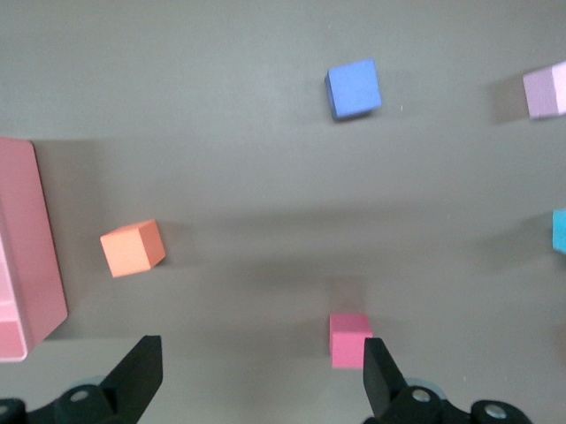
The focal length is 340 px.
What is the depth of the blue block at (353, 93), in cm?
42.8
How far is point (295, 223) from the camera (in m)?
0.533
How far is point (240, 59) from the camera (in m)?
0.487
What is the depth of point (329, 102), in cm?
49.2
